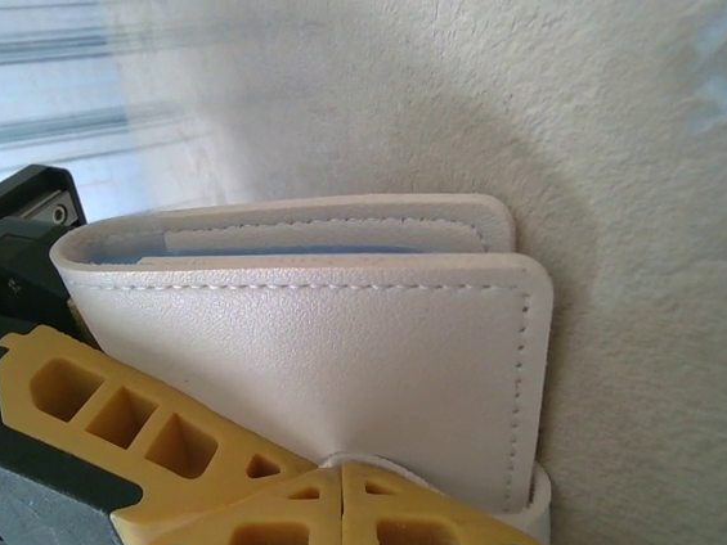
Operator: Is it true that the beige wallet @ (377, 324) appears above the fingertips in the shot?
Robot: yes
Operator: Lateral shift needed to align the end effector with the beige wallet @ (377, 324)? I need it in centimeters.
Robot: right 0.4
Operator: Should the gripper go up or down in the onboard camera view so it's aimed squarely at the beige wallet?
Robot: up
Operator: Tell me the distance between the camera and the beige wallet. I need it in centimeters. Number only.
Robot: 7.4
